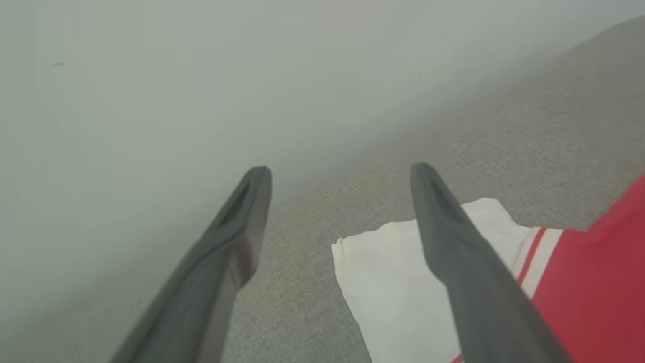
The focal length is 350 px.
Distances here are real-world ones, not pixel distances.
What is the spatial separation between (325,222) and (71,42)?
0.963 ft

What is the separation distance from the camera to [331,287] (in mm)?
269

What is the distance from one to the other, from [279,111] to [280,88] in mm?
32

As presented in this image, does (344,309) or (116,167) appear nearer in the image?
(344,309)

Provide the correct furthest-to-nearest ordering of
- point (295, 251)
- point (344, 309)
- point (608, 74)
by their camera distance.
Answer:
point (608, 74) > point (295, 251) > point (344, 309)

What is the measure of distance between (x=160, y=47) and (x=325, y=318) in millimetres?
312

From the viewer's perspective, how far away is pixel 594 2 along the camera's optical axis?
23.64 inches

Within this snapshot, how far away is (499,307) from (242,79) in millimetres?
408

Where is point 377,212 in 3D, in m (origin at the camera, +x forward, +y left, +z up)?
(0.313, -0.049, -0.027)

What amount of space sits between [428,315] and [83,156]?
0.387 metres

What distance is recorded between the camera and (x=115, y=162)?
418 mm

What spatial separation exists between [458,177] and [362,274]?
0.129 meters

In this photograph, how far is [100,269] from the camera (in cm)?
48.8

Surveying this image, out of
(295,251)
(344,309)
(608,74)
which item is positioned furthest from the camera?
(608,74)

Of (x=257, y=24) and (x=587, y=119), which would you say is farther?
(x=257, y=24)

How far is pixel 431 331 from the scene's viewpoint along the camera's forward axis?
224 mm

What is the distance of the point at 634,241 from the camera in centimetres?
21.9

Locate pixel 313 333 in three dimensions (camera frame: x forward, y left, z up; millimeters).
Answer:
(247, 5, -102)

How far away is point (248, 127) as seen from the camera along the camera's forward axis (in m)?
0.458

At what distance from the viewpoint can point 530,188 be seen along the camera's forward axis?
0.918 ft

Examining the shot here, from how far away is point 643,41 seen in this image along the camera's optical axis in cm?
40.1

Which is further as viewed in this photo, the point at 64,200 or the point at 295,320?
the point at 64,200

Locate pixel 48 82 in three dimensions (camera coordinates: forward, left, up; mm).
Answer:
(350, 264, 96)
